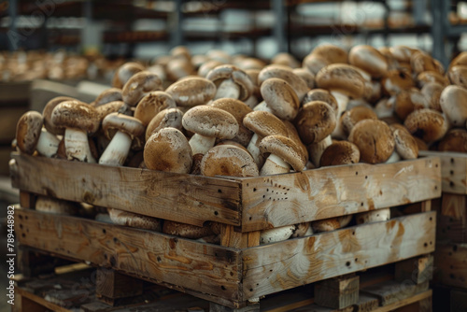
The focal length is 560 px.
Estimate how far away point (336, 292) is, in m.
2.49
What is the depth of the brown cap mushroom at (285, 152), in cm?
225.6
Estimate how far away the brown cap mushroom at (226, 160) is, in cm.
219.7
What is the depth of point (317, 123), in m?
2.59
